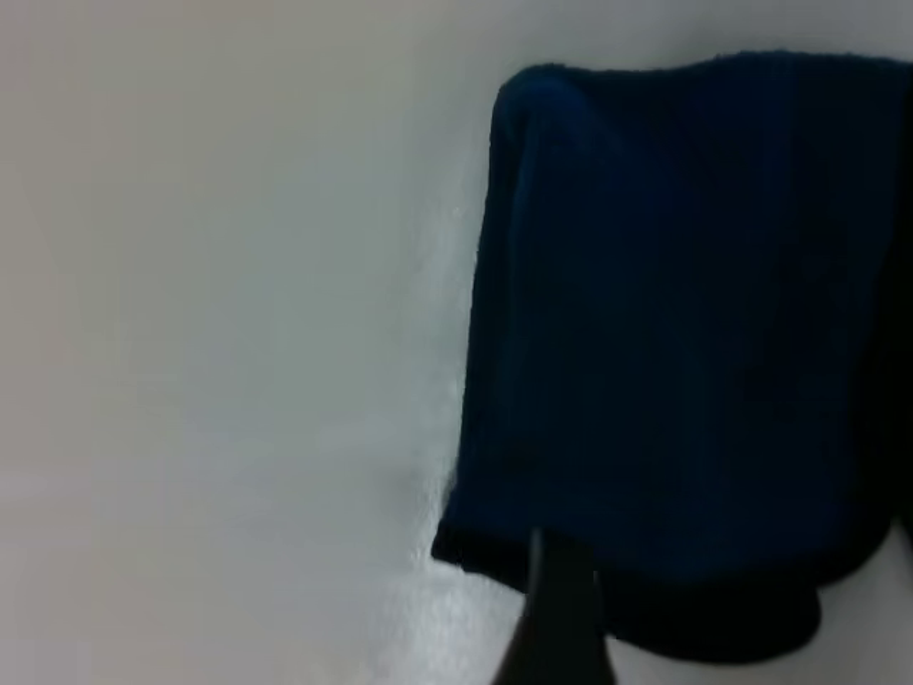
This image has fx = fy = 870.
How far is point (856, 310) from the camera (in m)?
0.200
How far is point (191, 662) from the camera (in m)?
0.239
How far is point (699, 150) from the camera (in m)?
0.197
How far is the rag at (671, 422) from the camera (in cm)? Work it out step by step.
Actual span: about 13.7 cm
Edges: (671, 70), (671, 657)
Span in the image = 657 - 70 = 587 px
Depth = focal length * actual span / span in the image = 870 * 13.7 / 587 = 20.3 cm
